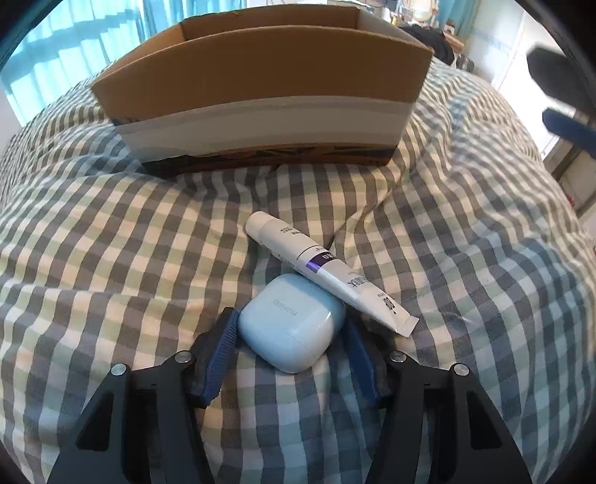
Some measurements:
Prompt: distance pixel (297, 397) and pixel (185, 193)
In millimetres, please. Tell me briefly.
Response: Looks like 144 millimeters.

Prompt: Which one is closer up, pixel (333, 367) or pixel (447, 98)? Tell me briefly.
Response: Pixel (333, 367), by the look of it.

Prompt: Are the camera and pixel (441, 197) less than 70 millimeters apart?
Response: nope

